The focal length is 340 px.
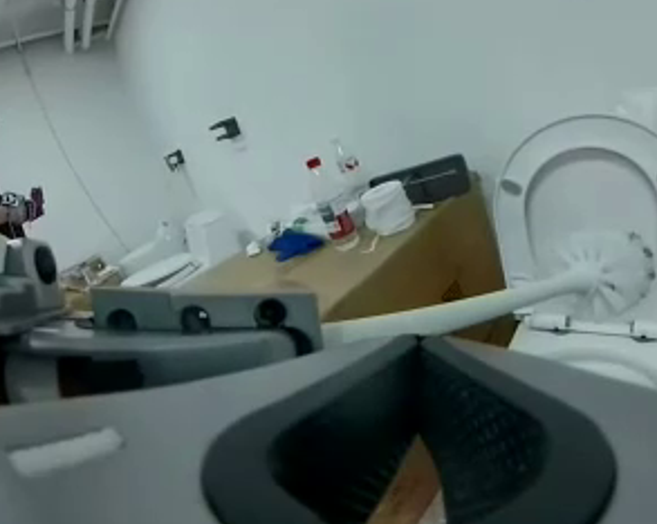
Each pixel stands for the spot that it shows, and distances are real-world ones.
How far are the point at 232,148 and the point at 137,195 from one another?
1.998 m

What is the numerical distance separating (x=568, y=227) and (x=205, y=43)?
6.278ft

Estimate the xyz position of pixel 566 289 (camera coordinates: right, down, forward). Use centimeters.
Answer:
(16.6, 2.8, 20.6)

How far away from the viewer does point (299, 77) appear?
46.68 inches

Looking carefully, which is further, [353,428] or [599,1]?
[599,1]

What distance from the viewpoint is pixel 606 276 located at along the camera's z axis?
0.196 metres

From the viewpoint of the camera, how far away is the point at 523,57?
0.590 meters

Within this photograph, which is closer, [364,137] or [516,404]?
[516,404]

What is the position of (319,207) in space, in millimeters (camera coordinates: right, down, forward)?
(-22, -122, 767)

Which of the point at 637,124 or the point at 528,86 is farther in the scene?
the point at 528,86

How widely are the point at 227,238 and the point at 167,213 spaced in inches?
61.31

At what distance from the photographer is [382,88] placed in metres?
0.937

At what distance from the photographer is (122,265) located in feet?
9.837

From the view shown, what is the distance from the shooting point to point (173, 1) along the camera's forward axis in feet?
5.459

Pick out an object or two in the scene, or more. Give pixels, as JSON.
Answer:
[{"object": "toilet brush", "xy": [474, 305]}]

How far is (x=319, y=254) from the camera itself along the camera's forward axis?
84.7 centimetres

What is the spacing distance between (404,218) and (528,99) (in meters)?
0.423

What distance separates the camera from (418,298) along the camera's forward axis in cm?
72.9
